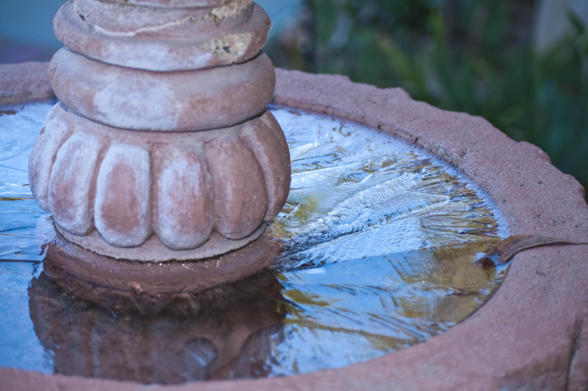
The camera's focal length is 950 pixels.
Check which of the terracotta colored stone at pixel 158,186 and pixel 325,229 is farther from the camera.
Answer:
I think pixel 325,229.
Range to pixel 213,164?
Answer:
About 88.9 cm from the camera.
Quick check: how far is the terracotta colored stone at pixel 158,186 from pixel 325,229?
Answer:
Approximately 21.5 cm.
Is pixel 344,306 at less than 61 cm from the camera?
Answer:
no
